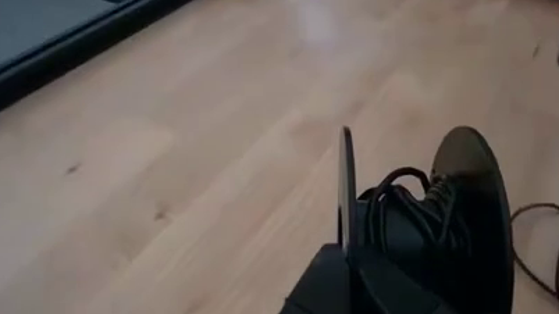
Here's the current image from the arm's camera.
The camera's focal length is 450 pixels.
Along the camera's viewing axis, the disc at 469,236 is 0.131 m out.
Depth-wise, of the spot at pixel 39,32 and the spot at pixel 519,150, the nearer is the spot at pixel 519,150.
The spot at pixel 180,97 and the spot at pixel 256,218 differ in depth, and the closer of them is the spot at pixel 256,218.
The segment joining the disc at 469,236 and the spot at pixel 256,218 has a length of 0.142 m.
Out of the spot at pixel 153,75 and the spot at pixel 256,313, the one further from the camera is the spot at pixel 153,75.
The spot at pixel 250,85 sits 0.346 m from the camera.
As the crow flies, the spot at pixel 250,85 to the spot at pixel 153,75 is 0.076 m.
